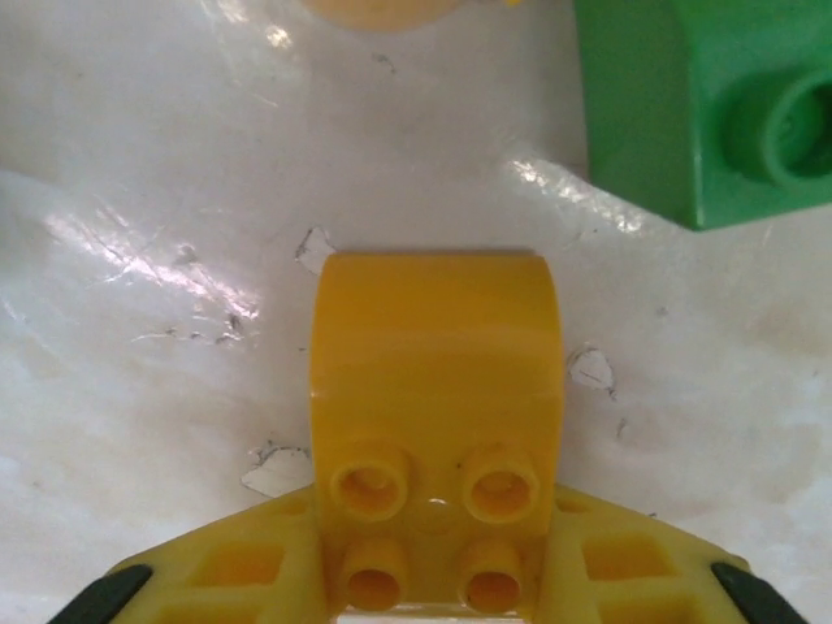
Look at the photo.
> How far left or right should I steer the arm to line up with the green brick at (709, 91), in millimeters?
25 millimeters right
